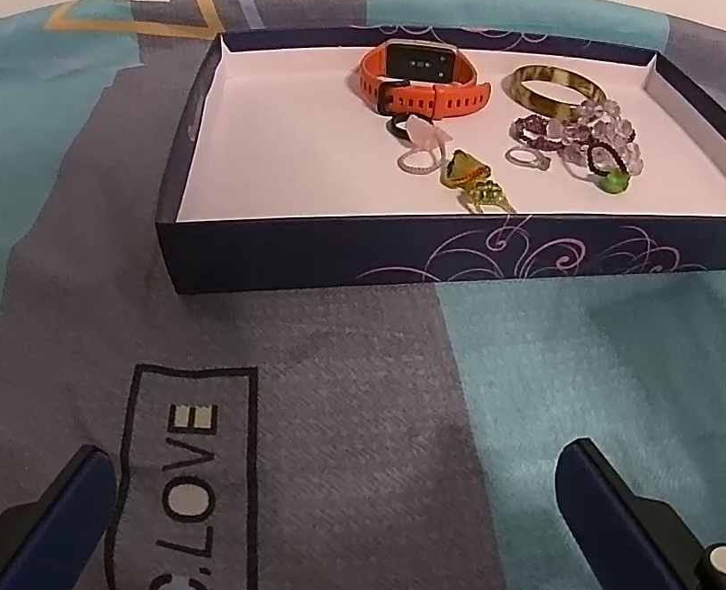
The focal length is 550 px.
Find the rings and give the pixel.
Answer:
[524, 158]

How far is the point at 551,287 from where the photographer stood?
19.7cm

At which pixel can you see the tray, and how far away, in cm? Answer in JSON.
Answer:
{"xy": [489, 251], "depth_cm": 18.4}

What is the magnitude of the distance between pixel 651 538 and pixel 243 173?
209 mm

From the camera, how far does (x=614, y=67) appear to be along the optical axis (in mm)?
322

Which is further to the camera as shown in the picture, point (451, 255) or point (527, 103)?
point (527, 103)

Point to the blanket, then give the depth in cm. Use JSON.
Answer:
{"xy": [329, 396], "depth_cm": 16.1}

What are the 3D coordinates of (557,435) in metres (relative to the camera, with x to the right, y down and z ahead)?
(0.059, 0.042, 0.154)

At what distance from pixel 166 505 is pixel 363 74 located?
0.233 m

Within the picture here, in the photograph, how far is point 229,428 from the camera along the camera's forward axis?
0.496 ft

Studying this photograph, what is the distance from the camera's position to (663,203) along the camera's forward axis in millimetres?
238

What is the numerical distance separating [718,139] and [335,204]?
0.781 ft

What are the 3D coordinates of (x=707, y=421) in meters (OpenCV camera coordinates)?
(0.119, 0.043, 0.157)

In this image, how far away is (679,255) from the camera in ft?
0.644

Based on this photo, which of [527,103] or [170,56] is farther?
[170,56]

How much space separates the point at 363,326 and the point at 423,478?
0.186 feet

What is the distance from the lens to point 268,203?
0.718 feet

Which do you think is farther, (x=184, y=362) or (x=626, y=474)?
(x=184, y=362)

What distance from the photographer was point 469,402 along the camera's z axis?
16.2 centimetres

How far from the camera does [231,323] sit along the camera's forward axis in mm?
178
